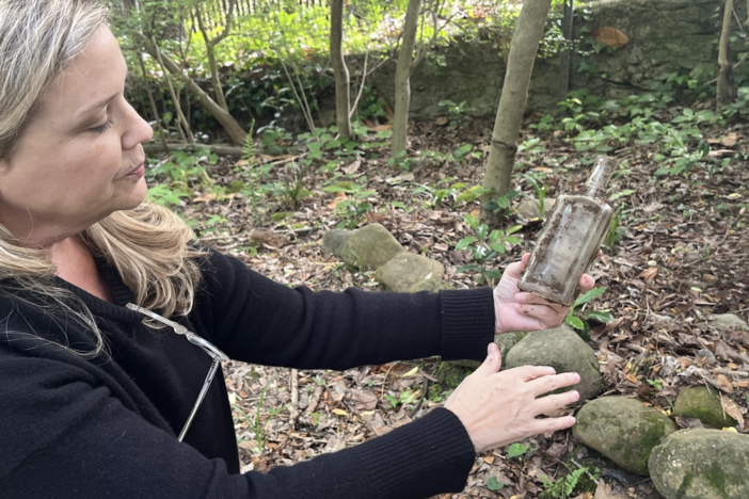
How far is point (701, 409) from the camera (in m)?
2.172
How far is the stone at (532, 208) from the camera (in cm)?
421.1
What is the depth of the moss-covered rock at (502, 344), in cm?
274.4
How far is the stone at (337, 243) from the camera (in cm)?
424.6
